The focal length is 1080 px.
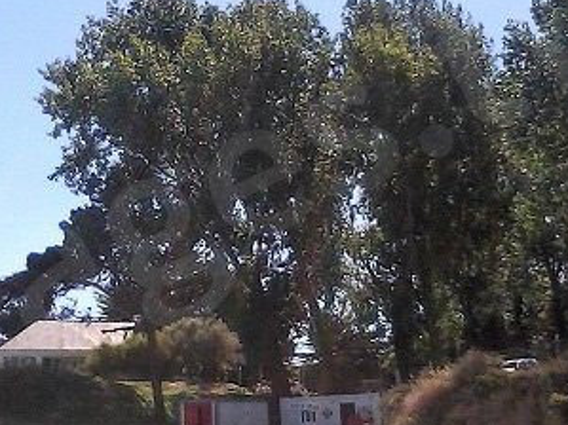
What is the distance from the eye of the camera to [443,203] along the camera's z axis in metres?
42.1

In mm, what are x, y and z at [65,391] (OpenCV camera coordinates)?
(-9426, 7761, 46048)

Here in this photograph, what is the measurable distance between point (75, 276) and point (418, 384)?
2976 cm

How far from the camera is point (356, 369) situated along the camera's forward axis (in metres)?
48.9

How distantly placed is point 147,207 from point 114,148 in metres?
2.89

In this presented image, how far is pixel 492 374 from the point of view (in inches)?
1032

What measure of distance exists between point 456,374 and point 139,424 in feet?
69.7

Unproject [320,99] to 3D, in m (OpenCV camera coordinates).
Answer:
(1.45, -4.60, 44.35)

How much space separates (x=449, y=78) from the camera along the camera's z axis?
137ft

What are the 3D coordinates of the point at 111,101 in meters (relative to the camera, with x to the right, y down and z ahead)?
(-6.89, -4.44, 42.76)

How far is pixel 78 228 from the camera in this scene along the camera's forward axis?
46.7m

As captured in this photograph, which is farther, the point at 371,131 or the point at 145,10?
the point at 145,10

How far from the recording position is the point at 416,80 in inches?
1609

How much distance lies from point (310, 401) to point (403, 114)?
11797 mm

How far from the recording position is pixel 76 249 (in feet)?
158

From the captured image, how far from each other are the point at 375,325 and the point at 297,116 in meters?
11.8

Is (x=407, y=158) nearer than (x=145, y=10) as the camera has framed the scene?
Yes

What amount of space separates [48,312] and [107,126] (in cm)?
2826

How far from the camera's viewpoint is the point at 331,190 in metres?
44.8

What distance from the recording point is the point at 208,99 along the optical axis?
1679 inches
